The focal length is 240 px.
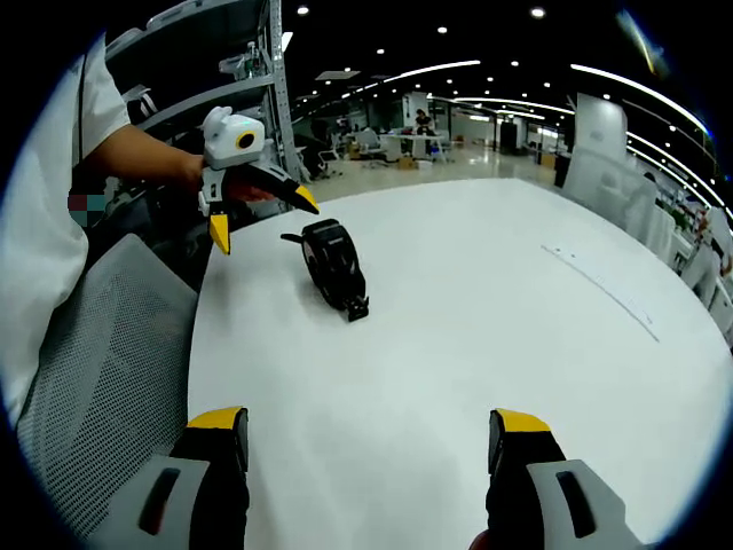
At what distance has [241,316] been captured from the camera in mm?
284

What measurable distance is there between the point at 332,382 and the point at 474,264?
24.9 cm

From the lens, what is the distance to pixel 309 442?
15.3cm

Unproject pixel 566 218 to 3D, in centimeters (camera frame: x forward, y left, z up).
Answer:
(44.9, -49.9, 18.3)

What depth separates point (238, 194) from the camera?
304mm

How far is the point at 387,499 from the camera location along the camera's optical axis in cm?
11.8

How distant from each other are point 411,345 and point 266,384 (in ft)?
0.458

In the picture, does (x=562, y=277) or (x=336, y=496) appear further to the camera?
(x=562, y=277)

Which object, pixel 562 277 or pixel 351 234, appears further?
pixel 351 234

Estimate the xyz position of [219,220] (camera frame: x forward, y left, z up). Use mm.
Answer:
(244, 182, 84)

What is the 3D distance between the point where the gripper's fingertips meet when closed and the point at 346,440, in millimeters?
61

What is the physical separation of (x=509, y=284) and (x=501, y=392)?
15.4 centimetres

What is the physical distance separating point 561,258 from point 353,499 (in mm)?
427

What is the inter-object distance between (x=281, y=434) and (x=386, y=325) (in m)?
0.147

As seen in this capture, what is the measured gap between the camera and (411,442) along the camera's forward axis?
0.149m

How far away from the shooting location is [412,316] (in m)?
0.253

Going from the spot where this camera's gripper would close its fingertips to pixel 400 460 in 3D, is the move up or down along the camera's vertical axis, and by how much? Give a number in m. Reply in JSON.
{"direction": "down", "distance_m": 0.057}

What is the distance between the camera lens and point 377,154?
442.4 centimetres

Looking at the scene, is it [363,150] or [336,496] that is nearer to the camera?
[336,496]

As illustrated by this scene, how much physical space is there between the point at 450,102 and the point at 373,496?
6.556 metres

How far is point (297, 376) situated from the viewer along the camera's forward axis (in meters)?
0.203

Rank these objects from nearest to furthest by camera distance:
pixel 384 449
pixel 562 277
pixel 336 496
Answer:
pixel 336 496
pixel 384 449
pixel 562 277

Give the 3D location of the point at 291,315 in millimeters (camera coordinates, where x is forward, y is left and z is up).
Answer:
(276, 93, -30)

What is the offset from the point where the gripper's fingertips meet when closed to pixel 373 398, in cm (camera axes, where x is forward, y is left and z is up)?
(5.6, 0.1, -2.4)

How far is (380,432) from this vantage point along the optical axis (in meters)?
0.158

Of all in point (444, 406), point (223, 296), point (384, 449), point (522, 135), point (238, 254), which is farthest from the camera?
point (522, 135)

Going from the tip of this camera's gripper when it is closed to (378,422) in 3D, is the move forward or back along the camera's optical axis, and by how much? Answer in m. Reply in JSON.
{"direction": "forward", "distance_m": 0.039}
